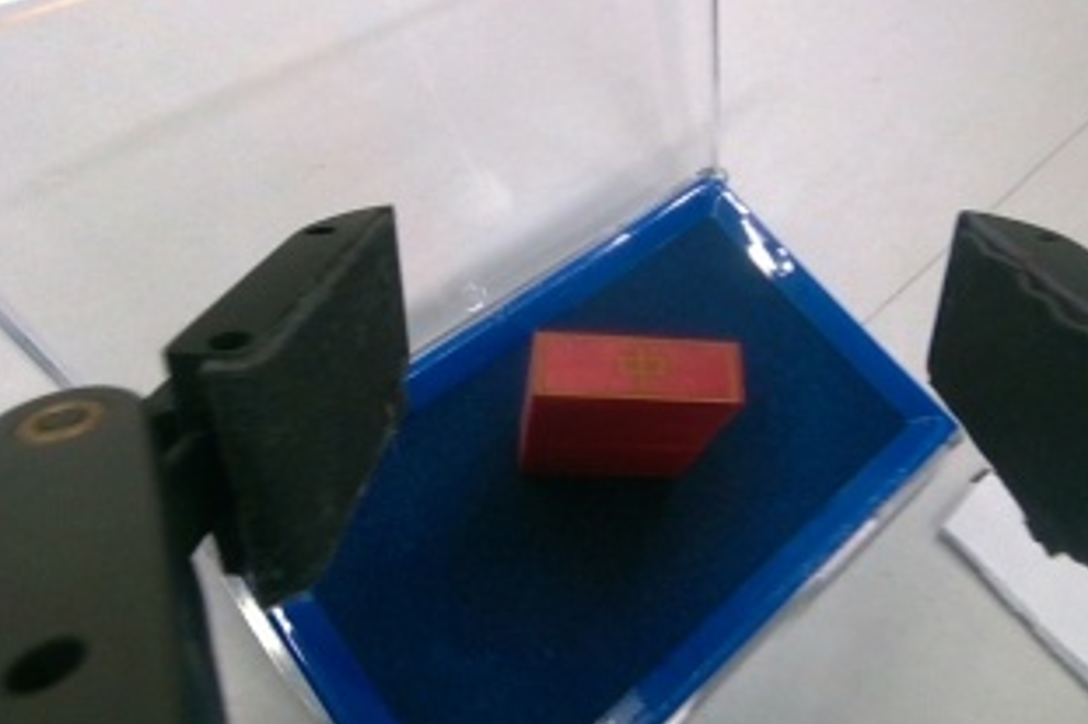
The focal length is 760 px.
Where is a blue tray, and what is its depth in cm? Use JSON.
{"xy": [530, 610], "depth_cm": 13.7}
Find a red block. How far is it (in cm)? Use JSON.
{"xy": [631, 396], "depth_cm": 11.5}
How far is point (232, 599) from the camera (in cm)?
14.3
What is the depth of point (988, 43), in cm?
25.3
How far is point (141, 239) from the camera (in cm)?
17.2
